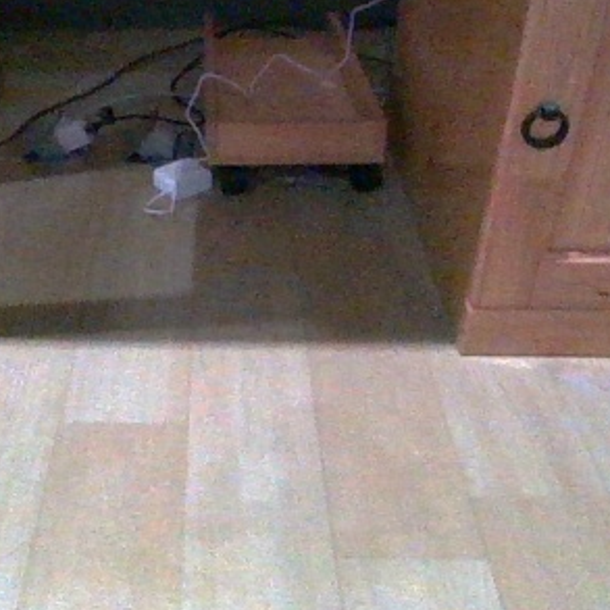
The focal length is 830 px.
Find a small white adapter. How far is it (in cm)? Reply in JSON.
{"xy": [186, 178], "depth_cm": 119.7}
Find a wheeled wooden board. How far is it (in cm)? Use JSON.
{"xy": [323, 134], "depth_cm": 119.9}
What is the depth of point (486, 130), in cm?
82.6
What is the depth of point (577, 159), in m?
0.79
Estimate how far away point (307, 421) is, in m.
0.82
